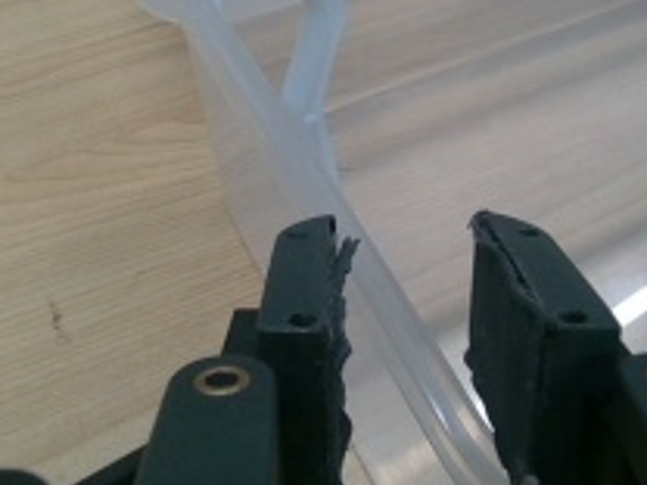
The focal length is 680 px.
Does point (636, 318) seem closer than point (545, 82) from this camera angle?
Yes

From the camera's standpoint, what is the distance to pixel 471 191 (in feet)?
0.794

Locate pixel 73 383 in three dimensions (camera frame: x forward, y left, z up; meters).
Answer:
(0.201, 0.074, -0.042)

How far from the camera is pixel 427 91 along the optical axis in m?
0.270

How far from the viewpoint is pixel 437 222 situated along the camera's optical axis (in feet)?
0.768

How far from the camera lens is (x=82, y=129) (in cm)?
25.8

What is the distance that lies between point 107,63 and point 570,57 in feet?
0.635

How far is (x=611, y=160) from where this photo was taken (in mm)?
250

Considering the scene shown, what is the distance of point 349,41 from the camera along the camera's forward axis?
28.6cm

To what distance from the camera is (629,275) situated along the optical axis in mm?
222

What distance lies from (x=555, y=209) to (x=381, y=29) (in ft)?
0.371

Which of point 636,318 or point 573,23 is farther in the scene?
point 573,23

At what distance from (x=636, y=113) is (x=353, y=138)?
11.4 cm

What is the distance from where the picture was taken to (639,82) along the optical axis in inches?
10.78

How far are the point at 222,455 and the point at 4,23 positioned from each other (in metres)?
0.287

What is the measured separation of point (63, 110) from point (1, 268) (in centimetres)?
7.2

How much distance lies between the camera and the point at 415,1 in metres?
0.302

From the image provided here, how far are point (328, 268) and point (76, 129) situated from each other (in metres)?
0.198

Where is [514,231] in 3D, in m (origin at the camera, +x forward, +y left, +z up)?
(0.099, -0.028, 0.002)

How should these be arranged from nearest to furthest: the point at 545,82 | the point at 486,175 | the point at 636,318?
1. the point at 636,318
2. the point at 486,175
3. the point at 545,82

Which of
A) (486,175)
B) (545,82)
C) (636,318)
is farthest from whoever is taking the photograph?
(545,82)

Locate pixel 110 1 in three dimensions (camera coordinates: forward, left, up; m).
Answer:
(0.301, 0.095, 0.108)

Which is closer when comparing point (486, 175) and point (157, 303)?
point (157, 303)
